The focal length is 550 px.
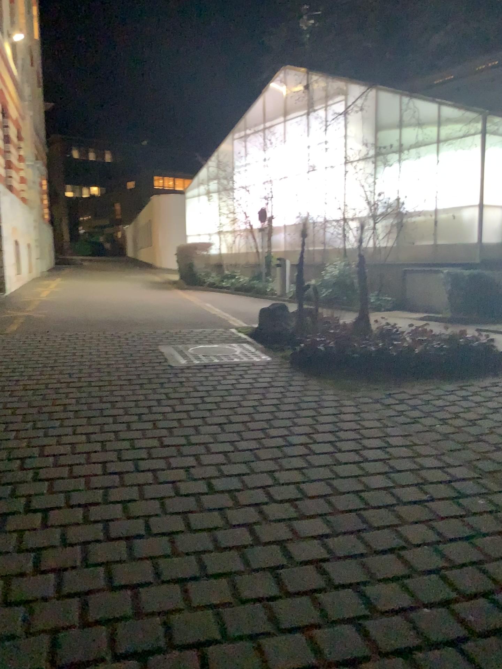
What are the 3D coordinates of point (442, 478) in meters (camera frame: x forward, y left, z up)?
(3.35, -1.16, -0.91)

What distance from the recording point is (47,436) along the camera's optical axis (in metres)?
3.96

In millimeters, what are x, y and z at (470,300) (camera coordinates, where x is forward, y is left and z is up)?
(4688, -1868, 225)

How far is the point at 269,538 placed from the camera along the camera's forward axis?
2.67m

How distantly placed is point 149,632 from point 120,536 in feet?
2.32

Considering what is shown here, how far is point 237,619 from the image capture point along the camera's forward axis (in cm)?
208

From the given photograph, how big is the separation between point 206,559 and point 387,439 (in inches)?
77.2

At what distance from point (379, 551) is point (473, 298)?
9.09ft

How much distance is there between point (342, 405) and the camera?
15.9 feet

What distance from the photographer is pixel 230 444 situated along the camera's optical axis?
3.89m

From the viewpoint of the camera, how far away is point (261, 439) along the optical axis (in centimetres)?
401

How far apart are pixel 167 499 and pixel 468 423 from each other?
2.52 metres

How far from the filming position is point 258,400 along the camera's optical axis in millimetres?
4969

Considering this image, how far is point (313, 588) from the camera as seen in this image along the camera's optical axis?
2.29 m

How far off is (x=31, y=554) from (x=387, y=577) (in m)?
1.57

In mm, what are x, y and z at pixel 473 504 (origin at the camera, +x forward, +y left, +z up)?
(3020, -1218, -967)

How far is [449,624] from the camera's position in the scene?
6.85ft
